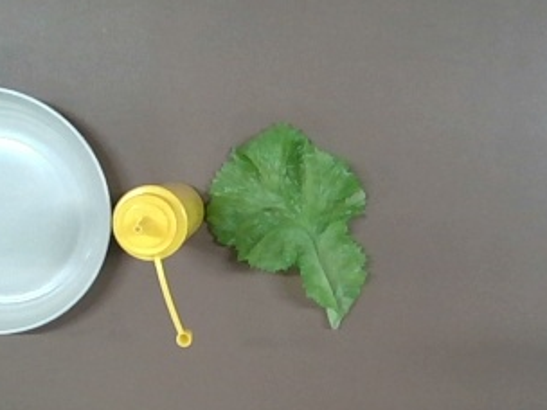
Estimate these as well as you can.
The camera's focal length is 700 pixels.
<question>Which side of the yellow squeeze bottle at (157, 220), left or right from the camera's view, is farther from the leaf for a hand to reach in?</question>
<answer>Left.</answer>
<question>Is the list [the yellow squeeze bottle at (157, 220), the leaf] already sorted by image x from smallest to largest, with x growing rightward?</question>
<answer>Yes.</answer>
